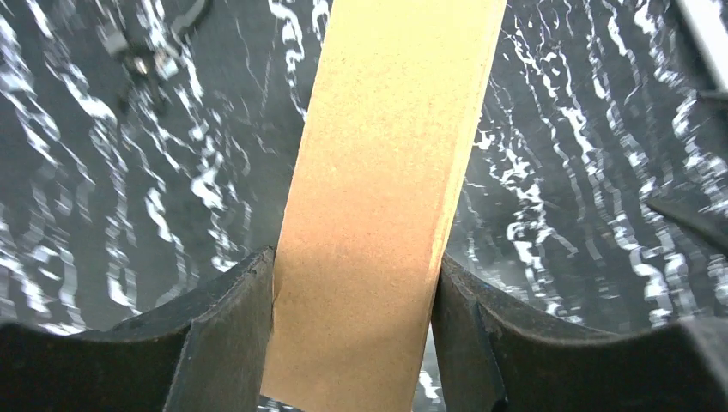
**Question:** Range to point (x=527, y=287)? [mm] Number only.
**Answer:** 429

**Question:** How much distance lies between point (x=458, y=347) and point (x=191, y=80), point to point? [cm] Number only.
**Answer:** 39.6

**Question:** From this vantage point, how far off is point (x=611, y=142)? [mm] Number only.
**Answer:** 472

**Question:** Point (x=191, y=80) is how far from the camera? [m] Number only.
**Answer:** 0.392

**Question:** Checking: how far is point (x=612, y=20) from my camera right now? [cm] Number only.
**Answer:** 49.5

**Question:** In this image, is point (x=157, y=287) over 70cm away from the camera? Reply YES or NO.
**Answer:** NO

